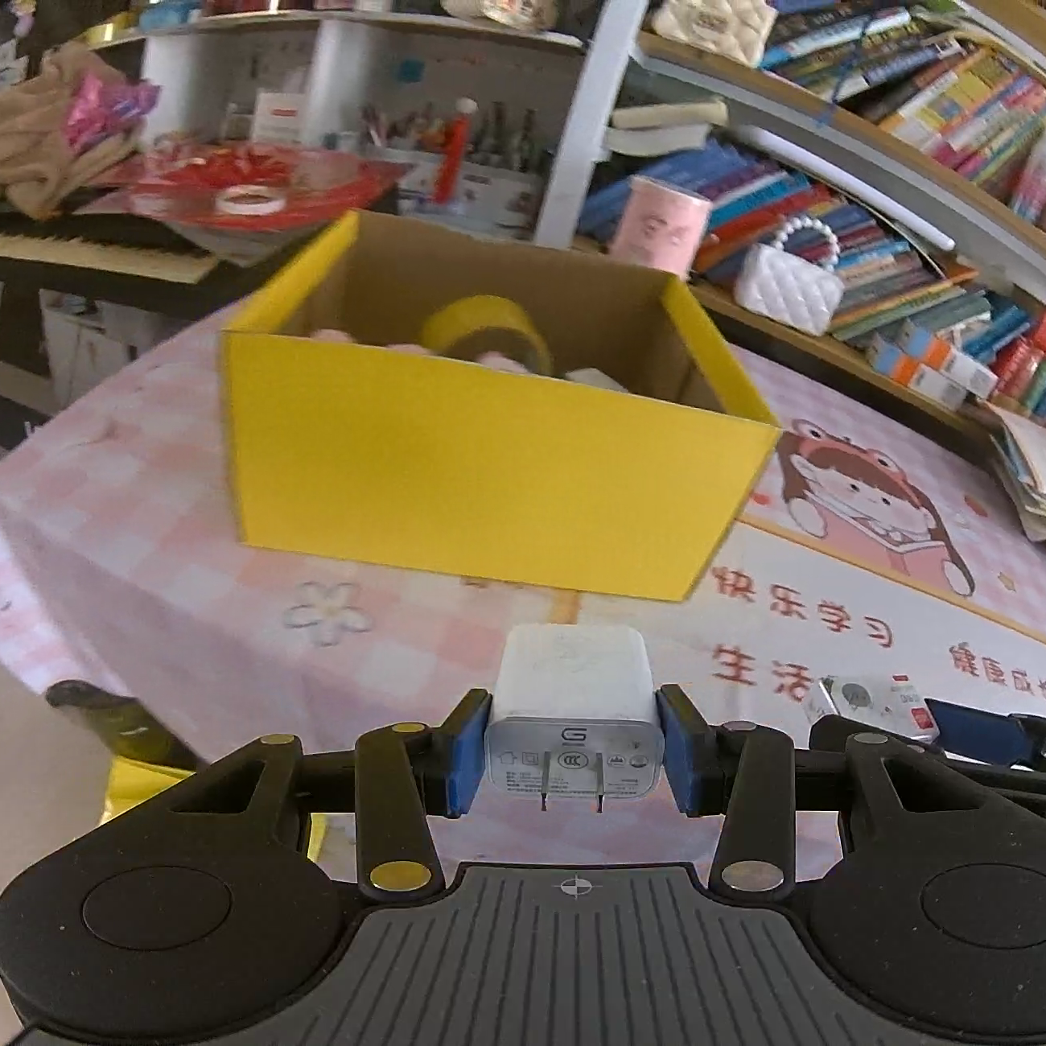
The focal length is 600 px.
<question>If the camera were level and pointing due south, would the yellow cardboard box at (360, 451) be toward the east or west?</question>
<answer>East</answer>
<question>Should the photographer's focus distance for the white quilted purse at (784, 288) be set nearer or farther compared with that for the white plug-in charger?</question>
<answer>Farther</answer>
<question>Counting pixel columns from the left edge, does the yellow tape roll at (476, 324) sit in a lower-numbered column than the white quilted purse?</question>
<answer>Yes</answer>
<question>Is it false that the white plug-in charger is bigger than the white quilted purse in real life?</question>
<answer>Yes</answer>
<question>Cutting a taut straight cable from the camera to each object, which object, the white plug-in charger or the white quilted purse, gets the shorter cable?</question>
<answer>The white plug-in charger</answer>
<question>Treated as a south-up map, would the white plug-in charger lie to the north of the yellow tape roll?</question>
<answer>Yes</answer>
